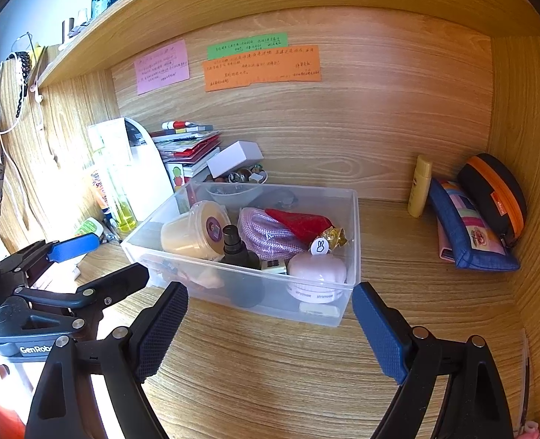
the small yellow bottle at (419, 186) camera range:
30.5 cm
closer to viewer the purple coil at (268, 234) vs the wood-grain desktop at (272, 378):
The wood-grain desktop
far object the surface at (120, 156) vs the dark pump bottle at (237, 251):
The surface at (120, 156)
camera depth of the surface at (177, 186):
36.7 cm
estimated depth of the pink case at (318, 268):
20.9 cm
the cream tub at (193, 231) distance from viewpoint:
22.4 cm
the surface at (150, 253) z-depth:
21.8 cm
